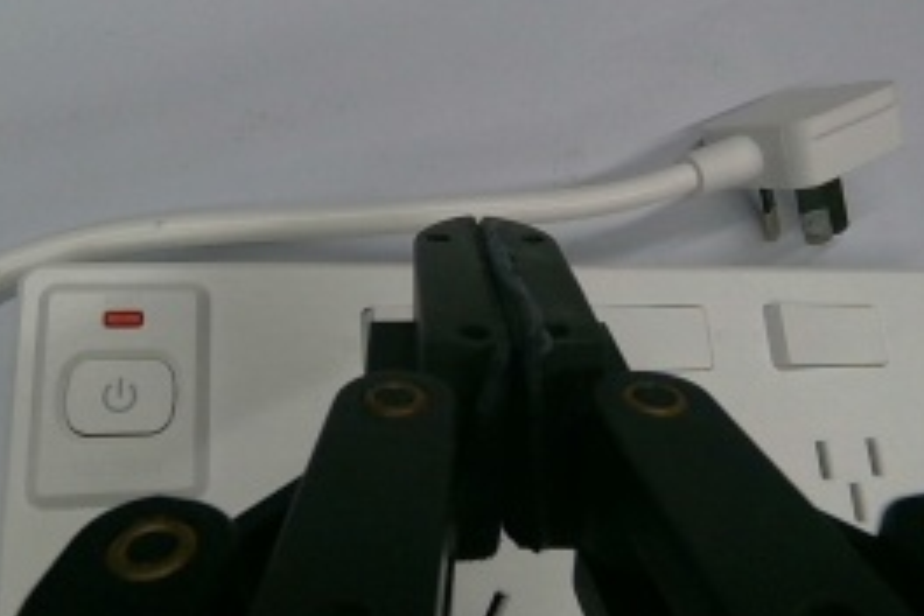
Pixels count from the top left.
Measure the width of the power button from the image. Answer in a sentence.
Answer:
The width across the power button works out to 1.8 centimeters.
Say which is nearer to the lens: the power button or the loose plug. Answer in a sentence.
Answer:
Between the loose plug and the power button, the nearer to the camera turns out to be the power button.
